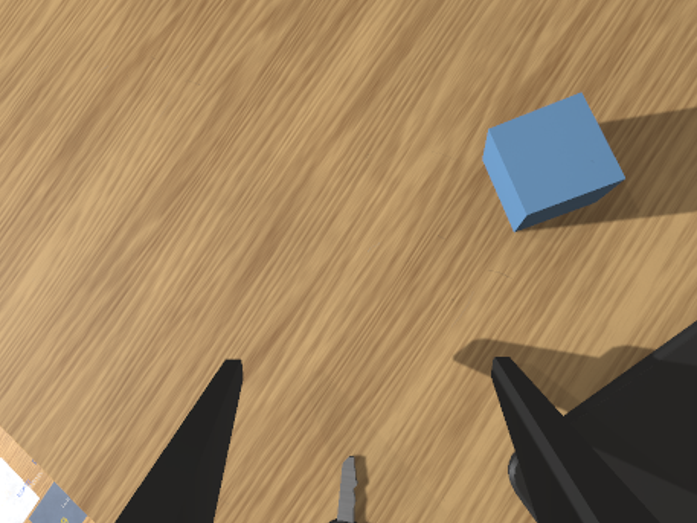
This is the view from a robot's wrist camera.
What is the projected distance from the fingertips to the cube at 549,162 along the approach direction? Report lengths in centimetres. approximately 2.6 centimetres
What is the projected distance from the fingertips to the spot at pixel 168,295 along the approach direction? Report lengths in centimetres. approximately 6.0 centimetres
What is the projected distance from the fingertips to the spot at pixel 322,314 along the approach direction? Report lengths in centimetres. approximately 4.1 centimetres
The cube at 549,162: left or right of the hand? right
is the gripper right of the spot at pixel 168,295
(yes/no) yes
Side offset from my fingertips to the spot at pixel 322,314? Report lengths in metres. left 0.018 metres
